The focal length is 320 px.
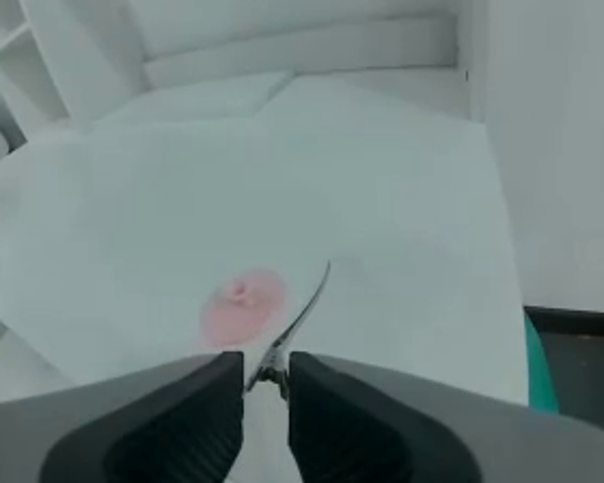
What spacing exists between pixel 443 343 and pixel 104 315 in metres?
0.22

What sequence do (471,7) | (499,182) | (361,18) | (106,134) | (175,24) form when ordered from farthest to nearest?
(175,24), (106,134), (361,18), (471,7), (499,182)

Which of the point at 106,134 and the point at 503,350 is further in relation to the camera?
the point at 106,134

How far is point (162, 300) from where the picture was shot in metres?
0.22

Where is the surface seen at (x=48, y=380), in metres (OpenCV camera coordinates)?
(-0.293, 0.177, 0.313)

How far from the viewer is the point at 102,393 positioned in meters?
0.07

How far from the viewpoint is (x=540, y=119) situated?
19.72 inches

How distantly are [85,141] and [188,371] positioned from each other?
2.030ft

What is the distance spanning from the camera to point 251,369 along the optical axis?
0.574 ft

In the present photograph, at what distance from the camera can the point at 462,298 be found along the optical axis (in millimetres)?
184

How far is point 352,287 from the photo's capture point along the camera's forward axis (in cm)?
20.4

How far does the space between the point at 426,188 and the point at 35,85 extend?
0.92 meters

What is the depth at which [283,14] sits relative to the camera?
1.656 ft

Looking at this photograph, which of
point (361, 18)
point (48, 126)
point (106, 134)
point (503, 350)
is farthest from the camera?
point (48, 126)

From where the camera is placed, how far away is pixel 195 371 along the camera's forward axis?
3.78 inches

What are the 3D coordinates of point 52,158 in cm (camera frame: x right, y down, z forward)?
(-46.9, -14.6, 49.8)

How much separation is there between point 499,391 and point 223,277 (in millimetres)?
178

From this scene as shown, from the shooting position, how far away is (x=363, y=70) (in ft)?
1.71

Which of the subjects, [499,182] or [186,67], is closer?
[499,182]

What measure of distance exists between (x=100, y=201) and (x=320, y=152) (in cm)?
26.0

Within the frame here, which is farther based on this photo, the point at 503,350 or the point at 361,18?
the point at 361,18

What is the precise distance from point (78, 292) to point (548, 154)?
2.459 feet

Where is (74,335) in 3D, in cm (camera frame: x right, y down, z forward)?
(-16.0, 7.3, 20.1)
